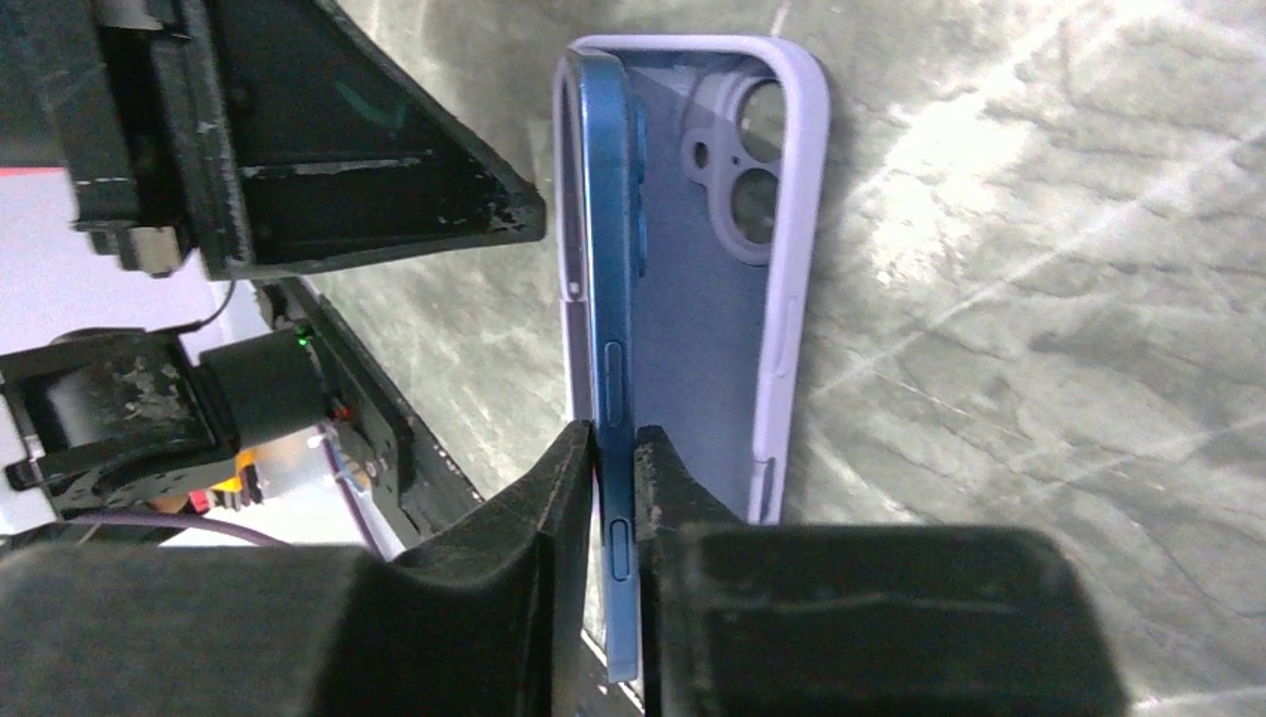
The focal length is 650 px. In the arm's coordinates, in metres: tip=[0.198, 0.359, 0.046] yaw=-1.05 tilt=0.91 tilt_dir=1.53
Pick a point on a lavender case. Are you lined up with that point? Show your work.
Lavender case: pixel (718, 292)
Spot straight below the gripper: (706, 395)
Gap right in the picture ≈ 0.001 m
Gap up in the picture ≈ 0.028 m
Picture right, in the arm's axes = (cos(yaw), sin(yaw)) = (cos(-1.05), sin(-1.05)) = (0.498, -0.867)
Picture up, in the arm's axes = (-sin(yaw), cos(yaw)) = (0.867, 0.498)
Move = gap right × picture right + gap up × picture up = 0.001 × (0.498, -0.867) + 0.028 × (0.867, 0.498) = (0.025, 0.013) m
Goal = tip + move = (0.198, 0.359) + (0.025, 0.013) = (0.223, 0.372) m
Length of the move = √(0.025² + 0.013²) = 0.028 m
Lined up (within 0.02 m)? 0.028 ≥ 0.02, so no
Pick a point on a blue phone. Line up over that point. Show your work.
Blue phone: pixel (599, 135)
Spot straight below the gripper: (706, 395)
Gap right in the picture ≈ 0.015 m, after correcting for the viewing angle (in raw pixels, the point is left of the landing spot)
Gap up in the picture ≈ 0.069 m
Picture right, in the arm's axes = (cos(yaw), sin(yaw)) = (cos(-1.05), sin(-1.05)) = (0.498, -0.867)
Picture up, in the arm's axes = (-sin(yaw), cos(yaw)) = (0.867, 0.498)
Move = gap right × picture right + gap up × picture up = 0.015 × (0.498, -0.867) + 0.069 × (0.867, 0.498) = (0.067, 0.021) m
Goal = tip + move = (0.198, 0.359) + (0.067, 0.021) = (0.265, 0.380) m
Length of the move = √(0.067² + 0.021²) = 0.070 m
Already lined up (within 0.02 m)? 0.070 ≥ 0.02, so no
